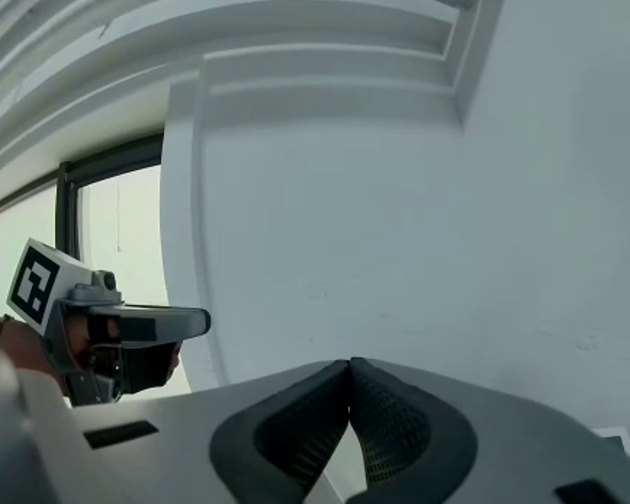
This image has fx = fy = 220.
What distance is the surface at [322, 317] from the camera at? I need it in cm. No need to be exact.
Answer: 65 cm
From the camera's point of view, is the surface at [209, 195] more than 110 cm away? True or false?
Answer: false
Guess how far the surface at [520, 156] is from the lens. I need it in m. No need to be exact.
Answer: 0.41 m
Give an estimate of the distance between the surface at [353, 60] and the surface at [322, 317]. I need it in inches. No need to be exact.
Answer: 36 in
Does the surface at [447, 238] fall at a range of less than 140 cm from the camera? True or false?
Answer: true
